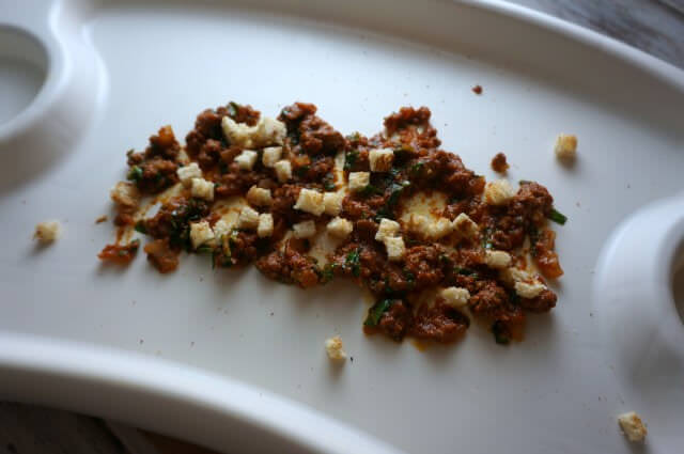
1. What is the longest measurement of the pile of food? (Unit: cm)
My estimate is 21.0 cm.
